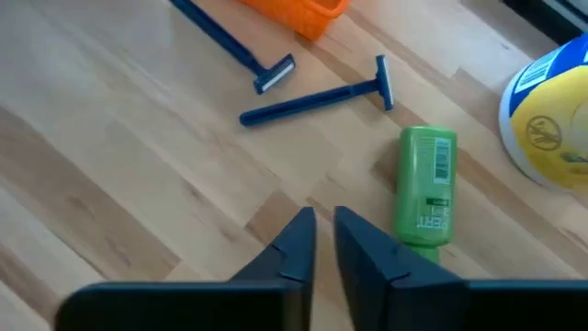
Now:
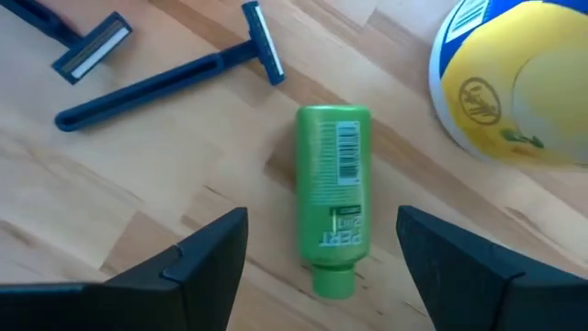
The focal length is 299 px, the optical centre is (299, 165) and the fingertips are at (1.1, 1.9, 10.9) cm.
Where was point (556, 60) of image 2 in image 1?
out of view
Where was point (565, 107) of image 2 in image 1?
out of view
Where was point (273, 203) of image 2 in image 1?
[374, 196]
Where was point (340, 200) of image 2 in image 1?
[434, 194]
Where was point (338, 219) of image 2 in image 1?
[432, 207]
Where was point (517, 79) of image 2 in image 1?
[576, 114]
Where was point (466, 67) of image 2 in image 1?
[533, 108]
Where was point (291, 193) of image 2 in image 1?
[389, 190]
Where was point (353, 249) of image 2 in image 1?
[441, 233]
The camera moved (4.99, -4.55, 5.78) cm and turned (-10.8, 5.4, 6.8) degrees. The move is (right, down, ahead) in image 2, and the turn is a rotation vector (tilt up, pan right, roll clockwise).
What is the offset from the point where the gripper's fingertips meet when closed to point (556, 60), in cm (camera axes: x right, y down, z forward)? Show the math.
Same point in image 1: out of view, so can't triangulate
Depth by eye ≈ 9.9 cm
Right of the camera = (x - centre x) * depth / focal length = (556 - 299) * 9.9 / 299 = 8.5 cm
Down from the camera = (y - centre y) * depth / focal length = (60 - 165) * 9.9 / 299 = -3.5 cm
From the fingertips = (right, down, depth) - fingertips = (8.5, -3.5, 9.9) - (1.1, 1.9, 10.9) = (7.4, -5.4, -1.0) cm
If I closed now, would that point be between the fingertips? no
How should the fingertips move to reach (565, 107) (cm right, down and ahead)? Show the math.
Same point in image 1: out of view, so can't triangulate
Depth by eye ≈ 10.3 cm
Right of the camera = (x - centre x) * depth / focal length = (565 - 299) * 10.3 / 299 = 9.2 cm
Down from the camera = (y - centre y) * depth / focal length = (107 - 165) * 10.3 / 299 = -2.0 cm
From the fingertips = (right, down, depth) - fingertips = (9.2, -2.0, 10.3) - (1.1, 1.9, 10.9) = (8.1, -3.9, -0.6) cm
If I closed now, would that point be between the fingertips? no
